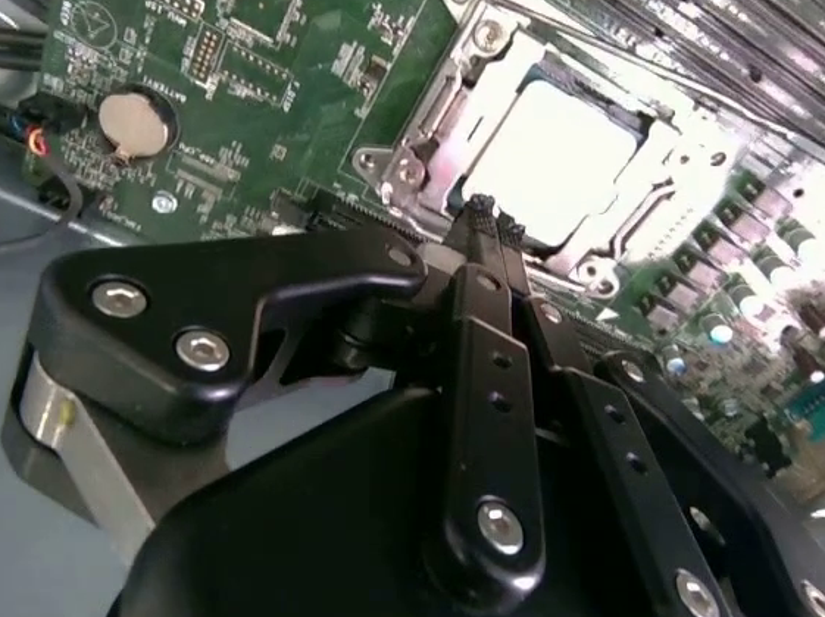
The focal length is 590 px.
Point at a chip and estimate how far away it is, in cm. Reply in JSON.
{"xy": [556, 152], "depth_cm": 17.2}
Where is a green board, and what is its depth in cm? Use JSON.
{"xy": [233, 63], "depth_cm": 16.8}
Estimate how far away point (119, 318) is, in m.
0.07
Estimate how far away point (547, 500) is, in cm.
7.9
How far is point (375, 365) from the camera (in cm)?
11.0
